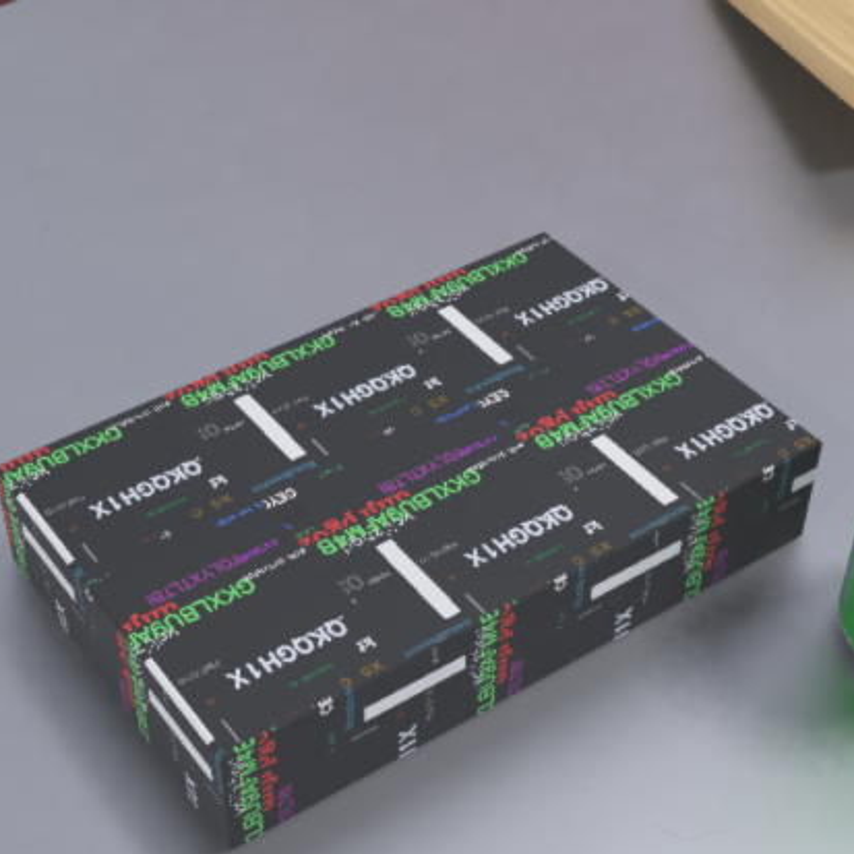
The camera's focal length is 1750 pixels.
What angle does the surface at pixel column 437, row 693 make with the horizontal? 90 deg.
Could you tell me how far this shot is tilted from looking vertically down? 49 deg.
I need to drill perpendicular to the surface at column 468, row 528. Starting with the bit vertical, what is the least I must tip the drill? 0 deg.
